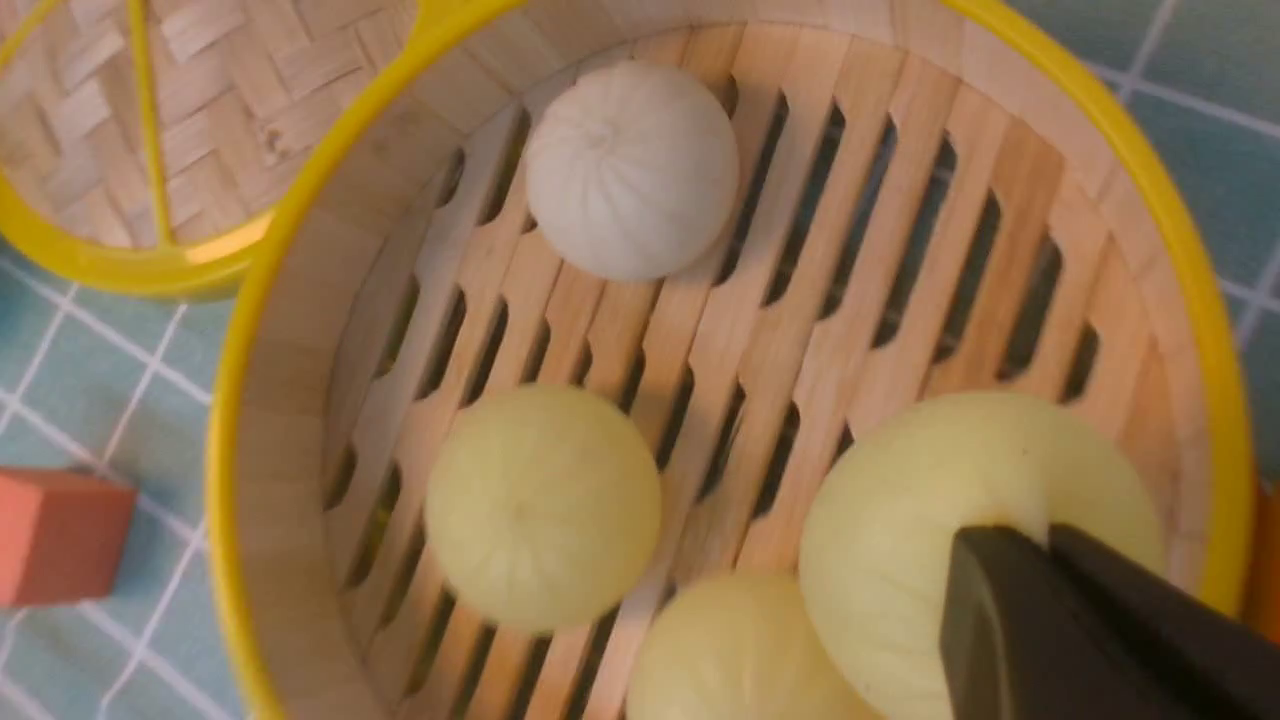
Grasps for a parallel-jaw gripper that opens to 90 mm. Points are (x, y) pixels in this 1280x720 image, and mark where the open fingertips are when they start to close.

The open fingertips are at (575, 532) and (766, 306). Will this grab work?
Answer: No

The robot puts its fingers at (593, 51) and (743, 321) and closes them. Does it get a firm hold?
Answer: Yes

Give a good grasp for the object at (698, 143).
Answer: [[542, 294], [759, 82]]

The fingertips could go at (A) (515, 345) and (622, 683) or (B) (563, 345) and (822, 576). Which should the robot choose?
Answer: A

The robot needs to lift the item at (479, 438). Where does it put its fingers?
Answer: [[560, 675], [568, 347]]

